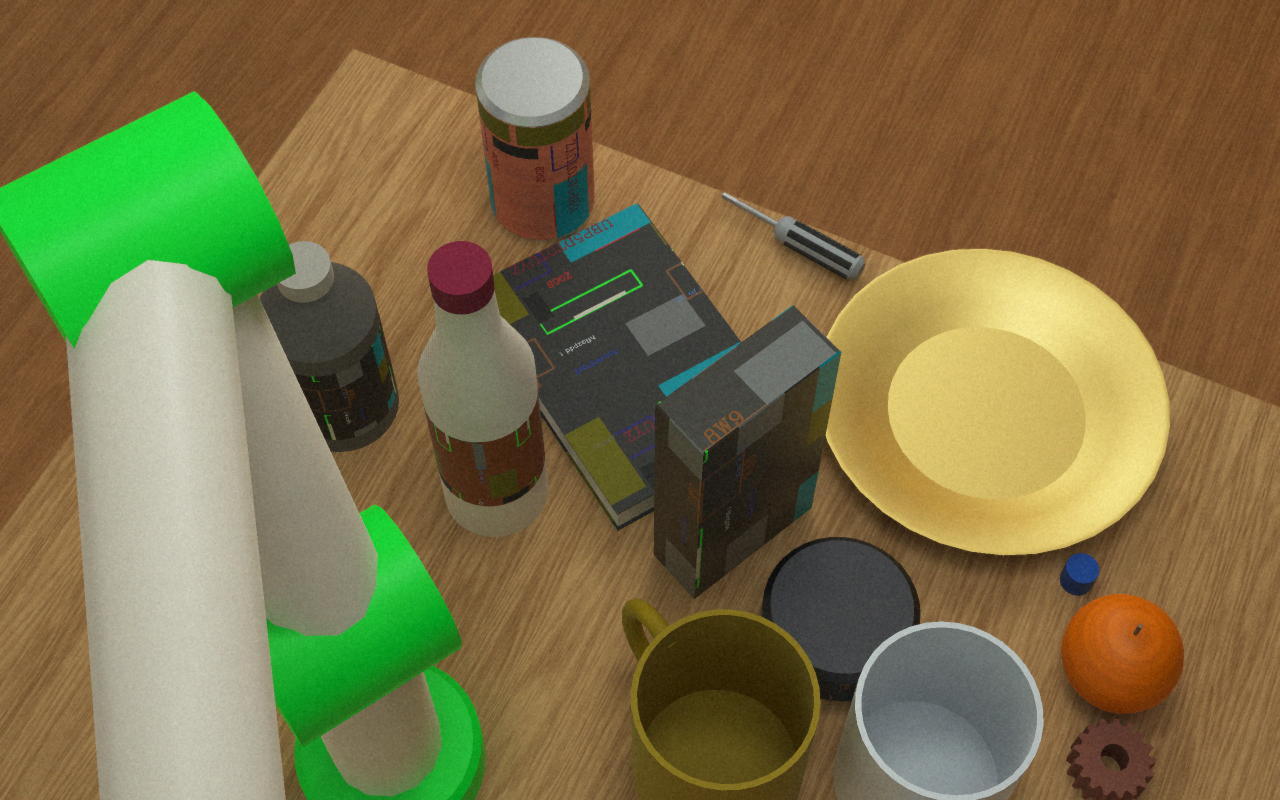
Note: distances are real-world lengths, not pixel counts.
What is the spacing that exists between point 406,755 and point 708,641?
0.526 ft

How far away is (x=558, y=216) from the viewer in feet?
3.51

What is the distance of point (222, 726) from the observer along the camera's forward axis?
53.3 centimetres

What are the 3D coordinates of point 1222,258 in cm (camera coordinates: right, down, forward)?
(61.1, -14.8, 183.0)

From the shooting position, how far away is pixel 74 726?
94.0cm

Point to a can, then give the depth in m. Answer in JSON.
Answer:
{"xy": [840, 606], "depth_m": 0.936}

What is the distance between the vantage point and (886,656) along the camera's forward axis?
0.86 m

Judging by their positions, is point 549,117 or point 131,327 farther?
point 549,117

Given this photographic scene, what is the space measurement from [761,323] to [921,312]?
0.318ft

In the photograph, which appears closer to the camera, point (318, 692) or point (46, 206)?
point (46, 206)

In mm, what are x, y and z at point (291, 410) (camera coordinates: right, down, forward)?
(-132, 4, 659)

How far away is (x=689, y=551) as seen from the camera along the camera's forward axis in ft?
3.05

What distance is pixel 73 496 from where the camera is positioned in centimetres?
100.8

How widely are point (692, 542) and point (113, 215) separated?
1.369 ft

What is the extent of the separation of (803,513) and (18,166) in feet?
4.00

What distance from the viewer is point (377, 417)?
1.01 metres

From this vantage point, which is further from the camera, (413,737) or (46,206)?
(413,737)

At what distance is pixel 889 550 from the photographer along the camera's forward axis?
99.0 centimetres
